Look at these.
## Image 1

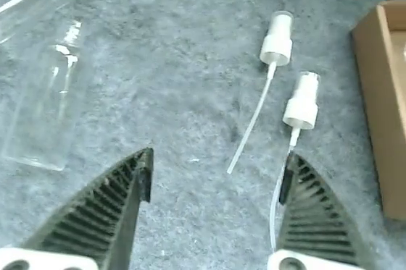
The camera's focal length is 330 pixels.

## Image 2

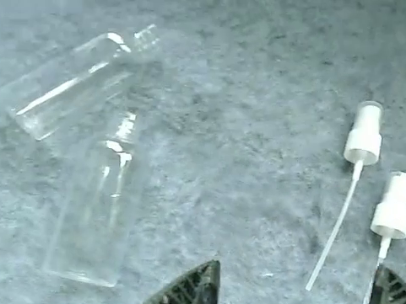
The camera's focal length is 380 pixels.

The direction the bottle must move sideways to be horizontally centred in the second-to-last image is right.
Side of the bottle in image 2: left.
